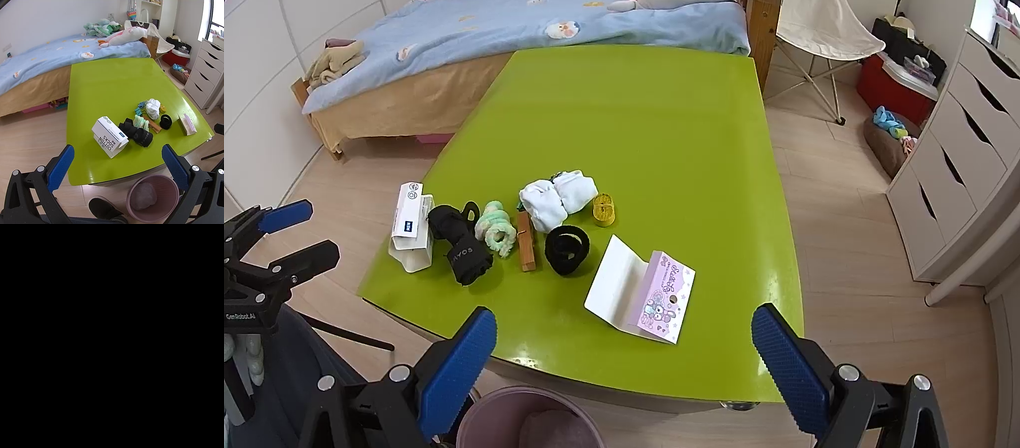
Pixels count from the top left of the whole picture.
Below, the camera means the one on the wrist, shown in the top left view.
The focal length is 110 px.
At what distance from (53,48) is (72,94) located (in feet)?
3.097

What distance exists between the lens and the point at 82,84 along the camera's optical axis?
396mm

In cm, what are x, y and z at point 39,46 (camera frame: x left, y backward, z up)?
(110.2, -109.5, 99.9)

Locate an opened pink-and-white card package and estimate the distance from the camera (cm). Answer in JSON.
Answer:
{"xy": [186, 124], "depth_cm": 24.8}

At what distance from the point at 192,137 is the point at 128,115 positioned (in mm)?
207

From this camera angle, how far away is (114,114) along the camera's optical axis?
0.295 m

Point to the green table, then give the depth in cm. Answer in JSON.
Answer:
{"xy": [110, 89], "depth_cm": 36.9}

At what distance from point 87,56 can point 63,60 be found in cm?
14.4

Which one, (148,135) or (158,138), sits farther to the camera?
(158,138)

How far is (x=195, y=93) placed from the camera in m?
0.884

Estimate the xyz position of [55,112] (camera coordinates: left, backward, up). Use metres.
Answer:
(0.490, -0.818, -0.002)

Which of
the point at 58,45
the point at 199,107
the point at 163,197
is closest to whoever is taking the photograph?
the point at 163,197

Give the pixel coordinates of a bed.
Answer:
(48, 57)

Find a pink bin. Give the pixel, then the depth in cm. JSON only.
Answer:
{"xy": [153, 196], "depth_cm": 38.2}

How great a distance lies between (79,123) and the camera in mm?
277

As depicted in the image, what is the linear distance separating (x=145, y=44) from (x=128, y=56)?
0.560ft

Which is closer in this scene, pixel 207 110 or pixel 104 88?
pixel 104 88

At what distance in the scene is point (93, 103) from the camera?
325 mm

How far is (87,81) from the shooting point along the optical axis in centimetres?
40.6

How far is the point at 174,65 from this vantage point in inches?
48.23

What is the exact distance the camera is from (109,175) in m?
0.189
